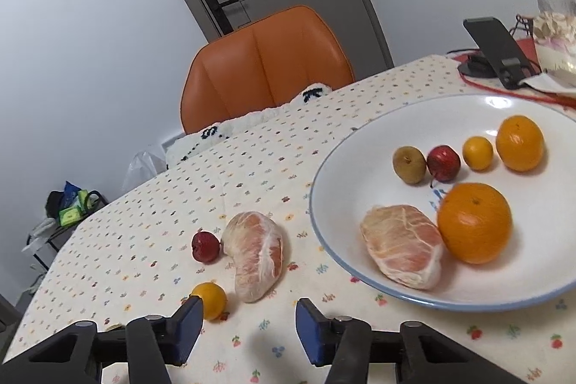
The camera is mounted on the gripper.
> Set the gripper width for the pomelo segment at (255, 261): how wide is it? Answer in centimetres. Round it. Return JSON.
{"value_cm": 4}
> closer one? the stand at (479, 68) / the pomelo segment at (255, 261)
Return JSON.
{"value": "pomelo segment"}
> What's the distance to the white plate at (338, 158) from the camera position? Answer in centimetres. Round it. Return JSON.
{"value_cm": 23}
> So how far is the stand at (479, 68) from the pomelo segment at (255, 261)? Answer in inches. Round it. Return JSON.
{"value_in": 15}
